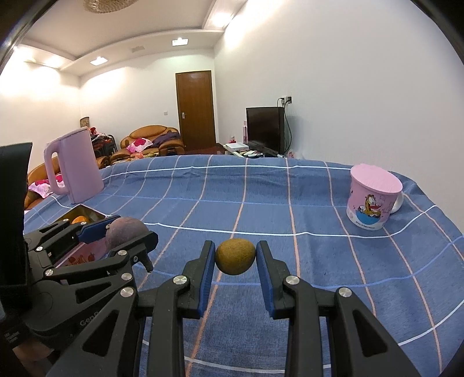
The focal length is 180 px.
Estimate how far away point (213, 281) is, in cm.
18.2
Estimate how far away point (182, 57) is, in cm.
318.3
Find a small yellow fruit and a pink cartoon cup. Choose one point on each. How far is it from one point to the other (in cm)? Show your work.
Small yellow fruit: at (235, 254), depth ≈ 11.0 cm
Pink cartoon cup: at (376, 189), depth ≈ 19.7 cm
Offset across the image ≈ 21.1 cm
Depth offset = 19.7 − 11.0 = 8.7 cm
Total distance = √(offset across the image² + depth offset²) = √(21.1² + 8.7²) = 22.8 cm
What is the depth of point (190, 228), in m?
0.273
